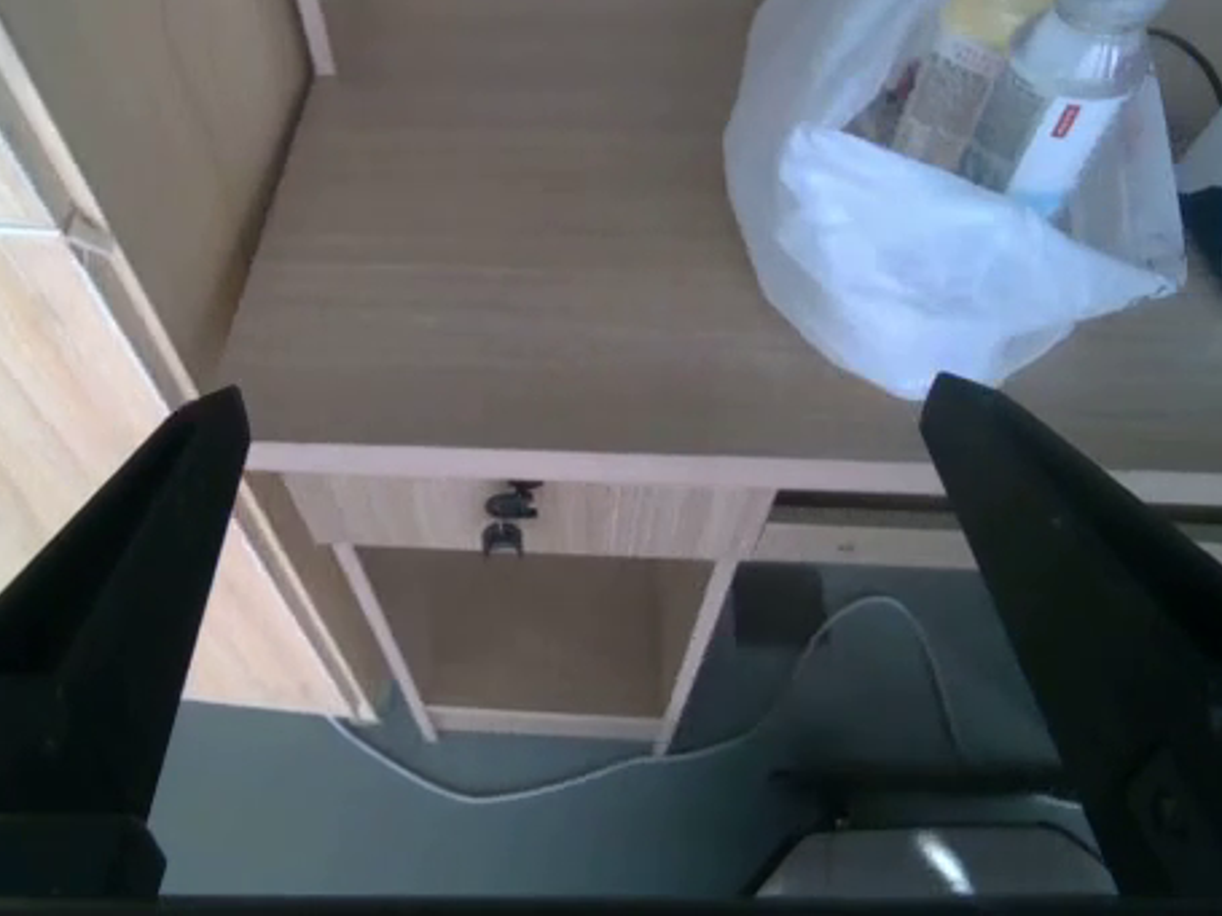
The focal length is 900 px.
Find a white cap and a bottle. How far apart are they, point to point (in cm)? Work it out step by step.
White cap: pixel (1105, 6), depth ≈ 36.0 cm
Bottle: pixel (1075, 73), depth ≈ 38.0 cm
Difference across the image ≈ 1.9 cm
Depth difference = 38.0 − 36.0 = 2.0 cm
Distance = √(difference across the image² + depth difference²) = √(1.9² + 2.0²) = 2.8 cm
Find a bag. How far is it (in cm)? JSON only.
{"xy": [925, 280], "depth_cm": 41.4}
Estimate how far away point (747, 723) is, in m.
1.099
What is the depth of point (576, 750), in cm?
109.6
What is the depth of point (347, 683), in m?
0.992
